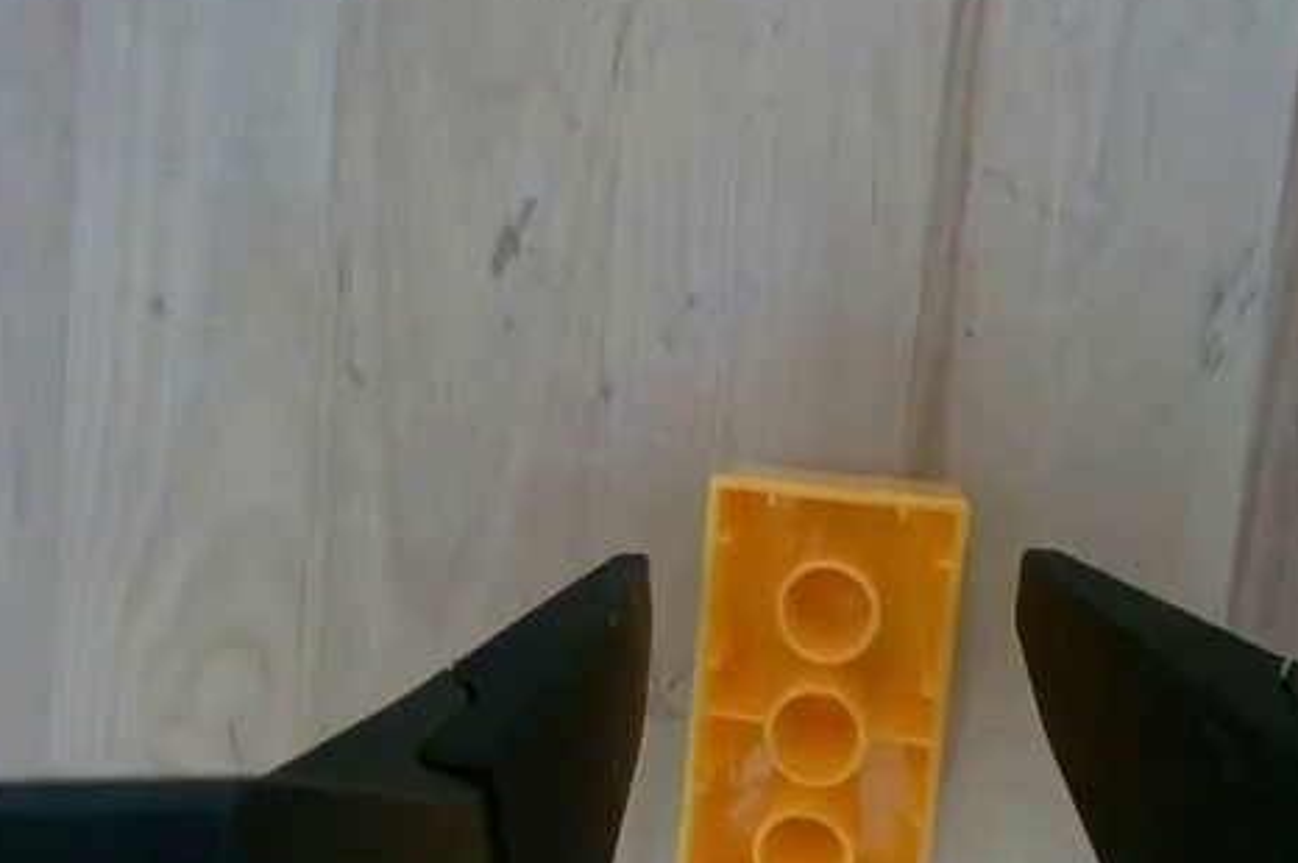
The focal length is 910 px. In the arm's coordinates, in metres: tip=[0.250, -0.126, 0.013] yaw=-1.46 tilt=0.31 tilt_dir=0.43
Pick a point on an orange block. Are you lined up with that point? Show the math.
Orange block: at (820, 702)
Going straight down, the gripper lands at: (829, 569)
Gap right in the picture ≈ -0.002 m
Gap up in the picture ≈ -0.017 m
Picture right, in the arm's axes = (cos(yaw), sin(yaw)) = (cos(-1.46), sin(-1.46)) = (0.111, -0.994)
Picture up, in the arm's axes = (-sin(yaw), cos(yaw)) = (0.994, 0.111)
Move = gap right · picture right + gap up · picture up = -0.002 · (0.111, -0.994) + (-0.017) · (0.994, 0.111) = (-0.017, 0.000) m
New position = tip + move = (0.250, -0.126) + (-0.017, 0.000) = (0.233, -0.126) m
Length of the move = √((-0.017)² + 0.000²) = 0.017 m
Lined up (within 0.02 m)? 0.017 < 0.02, so yes
